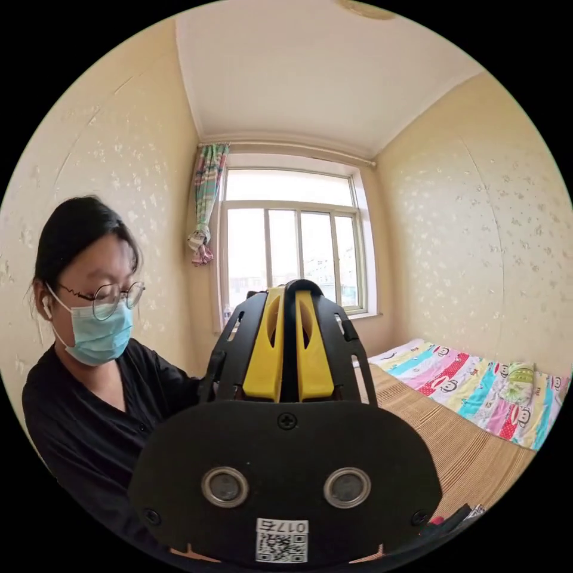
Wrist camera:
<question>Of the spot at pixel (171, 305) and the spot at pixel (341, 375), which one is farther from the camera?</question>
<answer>The spot at pixel (171, 305).</answer>
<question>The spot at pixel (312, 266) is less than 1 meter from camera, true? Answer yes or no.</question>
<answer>No.</answer>
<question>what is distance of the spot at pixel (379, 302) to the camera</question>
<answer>1.80 meters.</answer>
